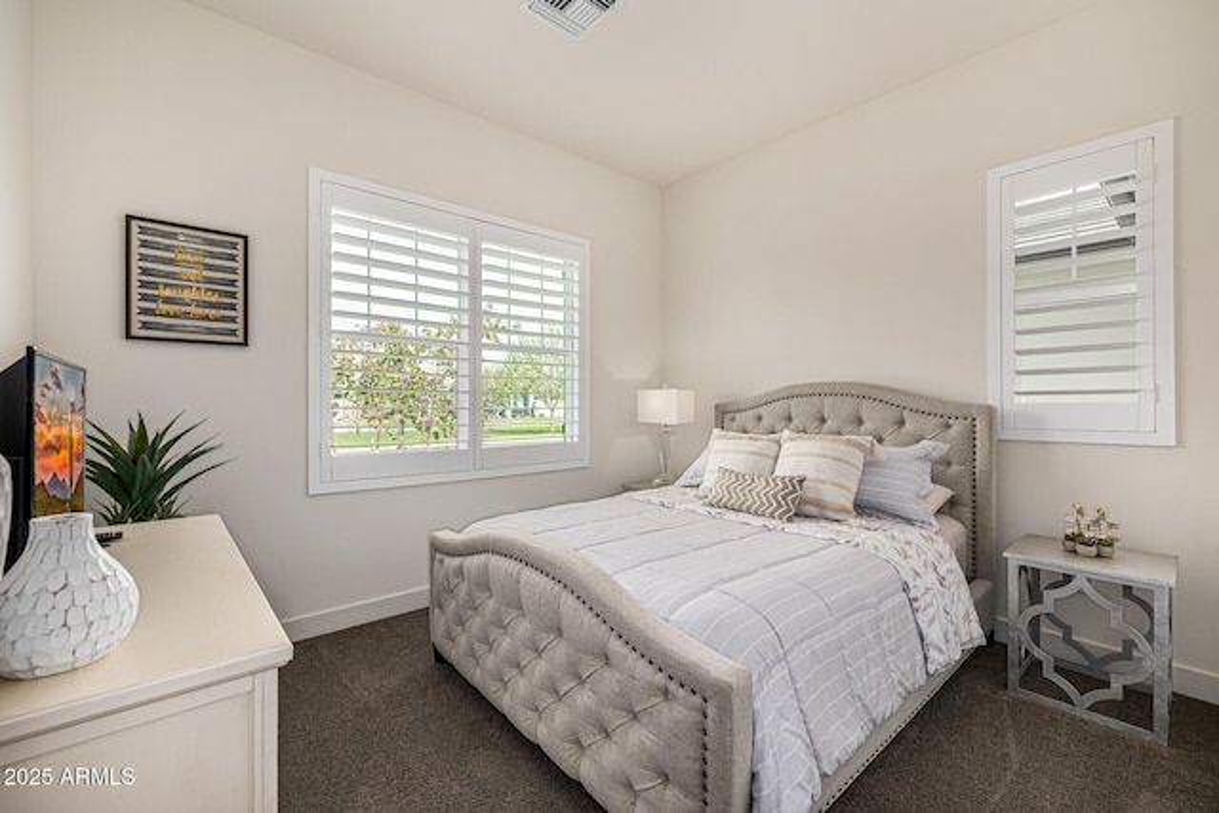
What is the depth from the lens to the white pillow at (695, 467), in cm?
324.4
